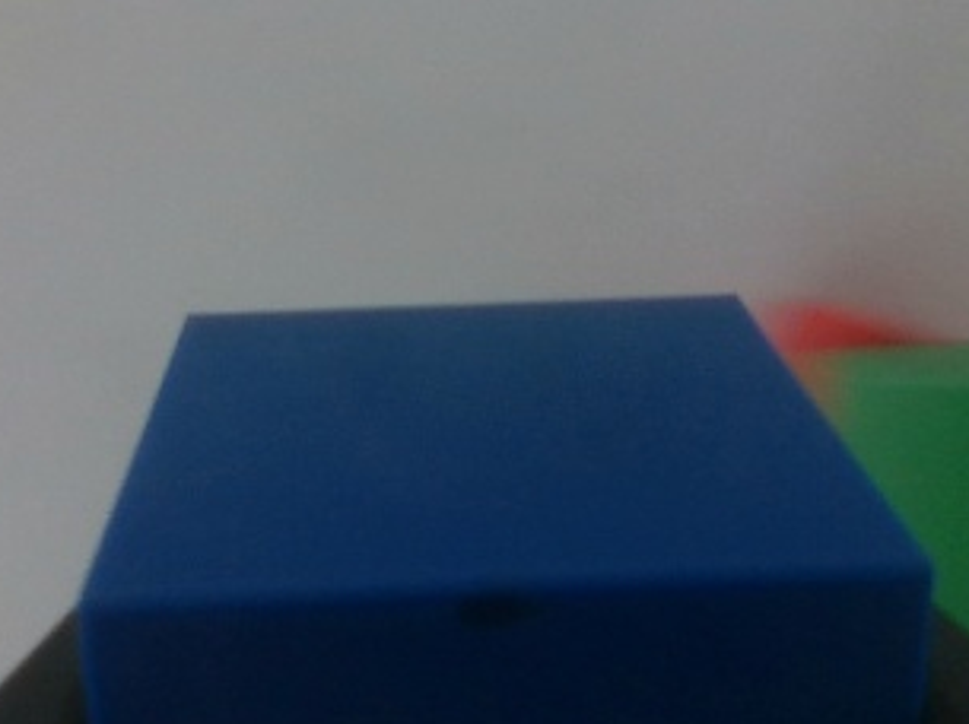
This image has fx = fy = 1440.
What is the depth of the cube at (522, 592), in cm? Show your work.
Actual size ≈ 5.5 cm
Endpoints: (84, 592), (929, 592)
Apparent size = 929 - 84 = 845 px
Depth = focal length × actual size / apparent size = 1440 × 5.5 / 845 = 9.4 cm
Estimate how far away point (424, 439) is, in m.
0.11
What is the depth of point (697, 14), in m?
0.29
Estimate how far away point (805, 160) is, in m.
0.29
